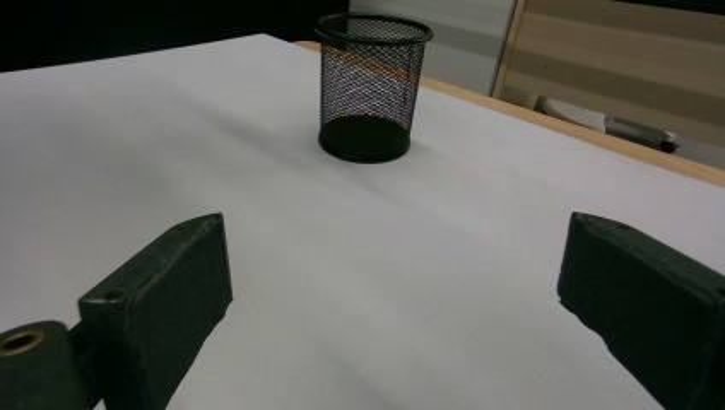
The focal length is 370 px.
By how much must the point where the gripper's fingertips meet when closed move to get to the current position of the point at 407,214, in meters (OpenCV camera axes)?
(0.023, -0.002, 0.144)

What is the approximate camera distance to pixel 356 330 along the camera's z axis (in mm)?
180

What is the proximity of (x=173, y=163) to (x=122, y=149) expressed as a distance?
51mm

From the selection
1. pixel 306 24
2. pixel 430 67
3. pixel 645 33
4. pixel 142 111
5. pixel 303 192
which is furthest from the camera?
pixel 430 67

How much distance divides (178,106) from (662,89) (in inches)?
52.55

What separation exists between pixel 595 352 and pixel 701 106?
128.9 cm

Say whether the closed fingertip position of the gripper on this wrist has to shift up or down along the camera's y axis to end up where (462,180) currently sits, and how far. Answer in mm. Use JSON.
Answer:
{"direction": "up", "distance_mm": 29}

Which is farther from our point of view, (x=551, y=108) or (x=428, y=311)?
(x=551, y=108)

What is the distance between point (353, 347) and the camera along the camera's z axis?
17.2 centimetres

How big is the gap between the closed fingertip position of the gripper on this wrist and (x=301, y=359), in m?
0.089

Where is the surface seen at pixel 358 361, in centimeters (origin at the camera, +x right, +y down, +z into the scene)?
(-0.1, 7.0, 16.7)

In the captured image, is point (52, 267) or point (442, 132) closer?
point (52, 267)

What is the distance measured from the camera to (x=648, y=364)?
7.2 centimetres

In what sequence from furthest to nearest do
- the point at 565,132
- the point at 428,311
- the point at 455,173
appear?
1. the point at 565,132
2. the point at 455,173
3. the point at 428,311

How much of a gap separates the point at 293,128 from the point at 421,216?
0.529 feet

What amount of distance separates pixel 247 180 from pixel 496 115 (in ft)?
0.911

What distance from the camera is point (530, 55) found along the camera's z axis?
1306 mm

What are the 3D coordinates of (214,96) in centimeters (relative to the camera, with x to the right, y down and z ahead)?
(-15.9, -11.9, 40.1)

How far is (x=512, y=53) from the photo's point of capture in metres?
1.348

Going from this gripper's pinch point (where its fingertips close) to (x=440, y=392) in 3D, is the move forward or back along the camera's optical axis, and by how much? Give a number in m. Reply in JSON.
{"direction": "forward", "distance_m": 0.046}

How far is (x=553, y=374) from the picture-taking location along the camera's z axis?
0.551ft

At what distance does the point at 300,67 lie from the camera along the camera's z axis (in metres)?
0.498

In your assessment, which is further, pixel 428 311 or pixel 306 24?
pixel 306 24

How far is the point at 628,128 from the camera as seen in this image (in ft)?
5.847

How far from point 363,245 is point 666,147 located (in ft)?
6.720

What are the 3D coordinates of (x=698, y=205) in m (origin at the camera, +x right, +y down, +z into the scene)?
(0.262, 0.000, 0.286)

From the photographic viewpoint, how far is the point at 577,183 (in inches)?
11.93
